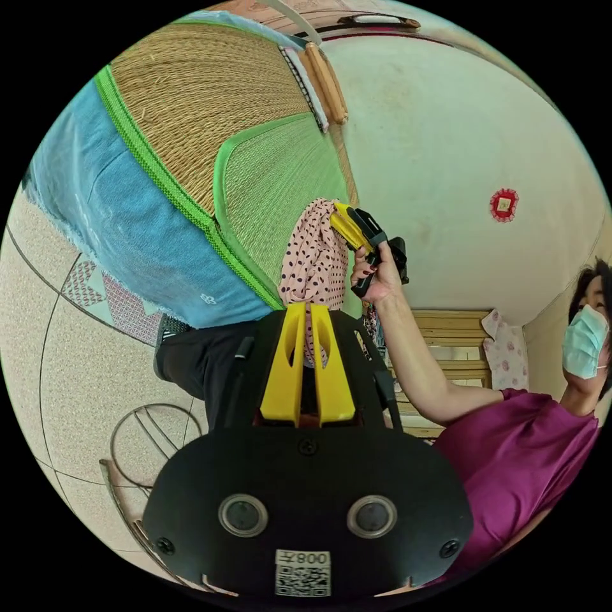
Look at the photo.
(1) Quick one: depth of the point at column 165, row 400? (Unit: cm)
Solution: About 70.4 cm.
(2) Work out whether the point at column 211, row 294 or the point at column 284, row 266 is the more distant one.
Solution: The point at column 284, row 266.
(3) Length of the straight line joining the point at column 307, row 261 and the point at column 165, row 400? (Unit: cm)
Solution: About 102.9 cm.
